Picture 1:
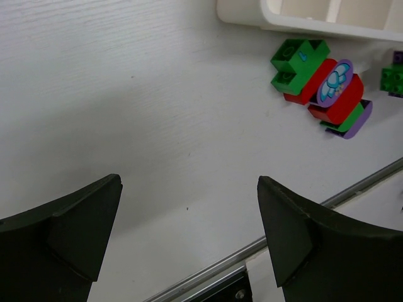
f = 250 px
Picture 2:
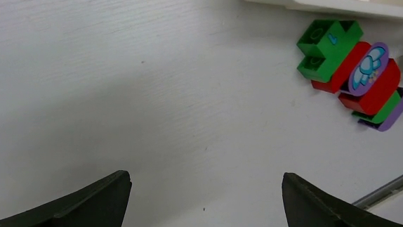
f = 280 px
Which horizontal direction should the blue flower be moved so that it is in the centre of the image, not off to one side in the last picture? Left.
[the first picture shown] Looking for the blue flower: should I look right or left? Right.
